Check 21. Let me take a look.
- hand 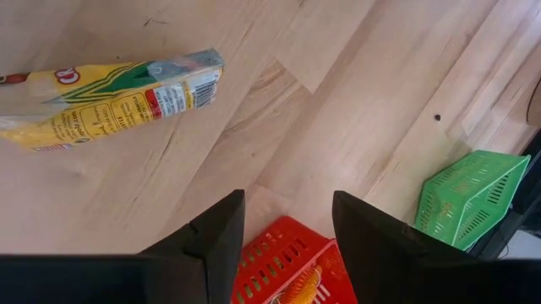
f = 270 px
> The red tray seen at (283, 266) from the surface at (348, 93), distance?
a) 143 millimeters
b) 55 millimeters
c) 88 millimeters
a)
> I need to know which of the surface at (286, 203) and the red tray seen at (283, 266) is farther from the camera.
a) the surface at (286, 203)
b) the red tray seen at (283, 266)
a)
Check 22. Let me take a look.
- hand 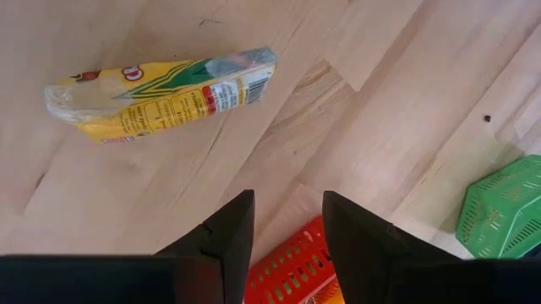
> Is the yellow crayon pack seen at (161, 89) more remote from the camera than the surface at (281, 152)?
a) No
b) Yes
a)
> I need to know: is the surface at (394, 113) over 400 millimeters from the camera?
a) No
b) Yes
a)
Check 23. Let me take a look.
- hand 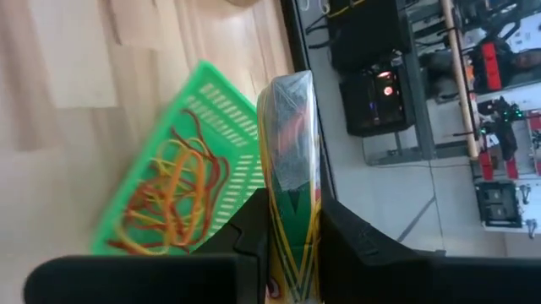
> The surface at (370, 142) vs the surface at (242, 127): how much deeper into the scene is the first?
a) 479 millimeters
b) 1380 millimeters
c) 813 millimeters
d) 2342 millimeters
d)
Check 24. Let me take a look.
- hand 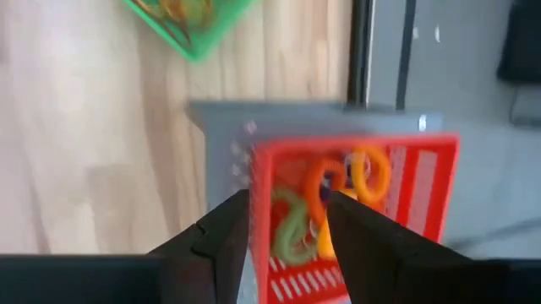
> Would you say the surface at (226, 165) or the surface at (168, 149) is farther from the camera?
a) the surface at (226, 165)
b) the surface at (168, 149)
b)
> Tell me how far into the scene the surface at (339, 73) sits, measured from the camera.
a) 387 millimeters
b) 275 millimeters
a)
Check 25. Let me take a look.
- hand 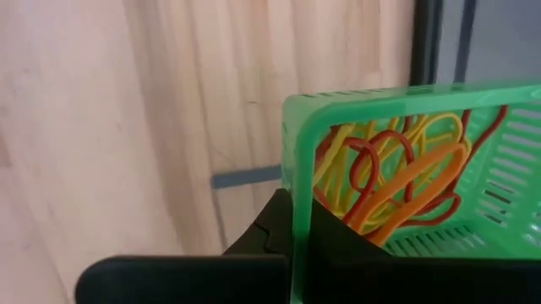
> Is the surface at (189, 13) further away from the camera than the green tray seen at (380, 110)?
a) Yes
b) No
a)
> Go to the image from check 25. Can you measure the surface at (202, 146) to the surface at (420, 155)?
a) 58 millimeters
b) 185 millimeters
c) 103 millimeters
b)
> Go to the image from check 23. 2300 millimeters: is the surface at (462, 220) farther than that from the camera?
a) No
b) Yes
b)
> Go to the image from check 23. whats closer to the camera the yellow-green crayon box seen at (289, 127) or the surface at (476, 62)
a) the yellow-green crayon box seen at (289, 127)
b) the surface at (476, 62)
a)
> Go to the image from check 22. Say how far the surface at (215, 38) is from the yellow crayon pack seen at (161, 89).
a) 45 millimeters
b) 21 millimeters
a)
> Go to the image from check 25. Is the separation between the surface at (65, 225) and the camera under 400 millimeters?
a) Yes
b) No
a)
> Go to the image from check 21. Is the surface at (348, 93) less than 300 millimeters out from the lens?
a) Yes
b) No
a)
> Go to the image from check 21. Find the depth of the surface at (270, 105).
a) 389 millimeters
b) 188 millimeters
b)
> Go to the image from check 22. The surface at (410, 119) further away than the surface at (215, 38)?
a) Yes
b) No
a)
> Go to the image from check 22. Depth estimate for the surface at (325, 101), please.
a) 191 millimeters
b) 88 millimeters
a)
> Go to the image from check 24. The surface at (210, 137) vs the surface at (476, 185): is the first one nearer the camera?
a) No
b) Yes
b)
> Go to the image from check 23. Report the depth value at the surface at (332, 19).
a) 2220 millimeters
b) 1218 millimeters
a)
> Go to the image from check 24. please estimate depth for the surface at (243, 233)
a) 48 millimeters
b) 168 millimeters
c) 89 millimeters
c)
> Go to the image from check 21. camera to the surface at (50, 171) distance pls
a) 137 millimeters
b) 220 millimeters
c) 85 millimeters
a)
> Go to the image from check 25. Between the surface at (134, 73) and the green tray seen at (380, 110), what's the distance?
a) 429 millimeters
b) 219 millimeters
b)
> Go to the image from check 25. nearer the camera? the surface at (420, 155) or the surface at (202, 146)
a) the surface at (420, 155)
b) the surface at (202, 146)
a)
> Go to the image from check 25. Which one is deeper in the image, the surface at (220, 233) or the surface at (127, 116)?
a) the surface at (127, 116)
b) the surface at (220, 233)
b)
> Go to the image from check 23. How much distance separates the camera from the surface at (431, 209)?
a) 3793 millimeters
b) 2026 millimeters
a)
